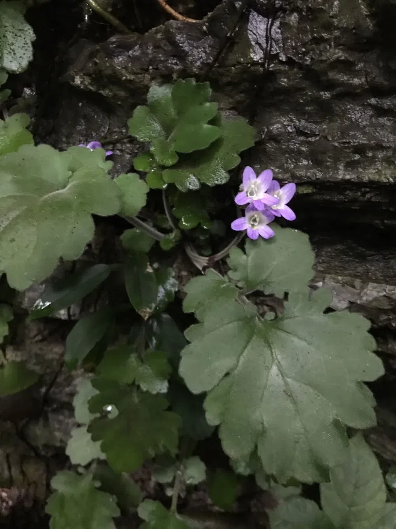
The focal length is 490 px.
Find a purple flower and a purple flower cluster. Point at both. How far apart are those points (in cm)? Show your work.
Purple flower: at (255, 222), depth ≈ 19.9 cm
Purple flower cluster: at (262, 203), depth ≈ 19.1 cm
Offset across the image ≈ 0.7 cm
Depth offset = 19.9 - 19.1 = 0.8 cm
Total distance = sqrt(offset across the image^2 + depth offset^2) = sqrt(0.7^2 + 0.8^2) = 1.1 cm
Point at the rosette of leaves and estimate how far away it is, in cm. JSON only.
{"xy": [189, 136], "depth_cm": 20.5}
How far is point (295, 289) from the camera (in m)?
0.19
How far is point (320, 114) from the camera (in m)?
0.21
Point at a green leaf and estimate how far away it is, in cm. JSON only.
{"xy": [284, 382], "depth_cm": 17.5}
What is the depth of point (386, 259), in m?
0.22
